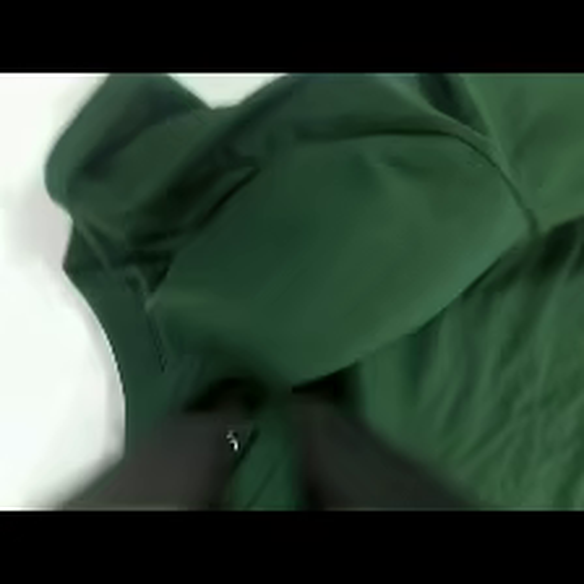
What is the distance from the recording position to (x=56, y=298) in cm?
24.1

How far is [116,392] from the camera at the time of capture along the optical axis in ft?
0.86

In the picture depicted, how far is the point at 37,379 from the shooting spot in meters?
0.24

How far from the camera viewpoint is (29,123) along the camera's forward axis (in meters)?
0.23

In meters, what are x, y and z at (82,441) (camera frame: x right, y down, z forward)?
(-0.079, 0.058, 0.260)

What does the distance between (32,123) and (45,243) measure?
0.145 ft

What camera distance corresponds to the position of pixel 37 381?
0.24 m

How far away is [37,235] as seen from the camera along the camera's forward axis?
0.775 feet

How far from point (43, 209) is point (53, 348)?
0.176 ft

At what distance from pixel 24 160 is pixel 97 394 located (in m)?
0.10

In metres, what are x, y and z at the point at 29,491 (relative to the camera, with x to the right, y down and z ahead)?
(-0.098, 0.077, 0.255)

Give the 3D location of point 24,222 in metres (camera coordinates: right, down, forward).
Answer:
(-0.092, -0.030, 0.234)

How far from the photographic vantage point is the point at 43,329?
0.791ft

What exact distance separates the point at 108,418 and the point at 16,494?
0.05m

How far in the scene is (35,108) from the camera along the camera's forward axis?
22.9cm

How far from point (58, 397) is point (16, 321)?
36mm

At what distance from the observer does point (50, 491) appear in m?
0.26
